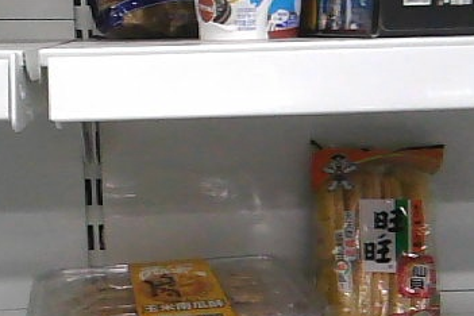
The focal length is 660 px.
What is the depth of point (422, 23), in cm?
31.9
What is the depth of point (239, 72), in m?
0.28
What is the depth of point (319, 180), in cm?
64.6
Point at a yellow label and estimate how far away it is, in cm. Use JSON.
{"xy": [180, 293], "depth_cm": 54.1}
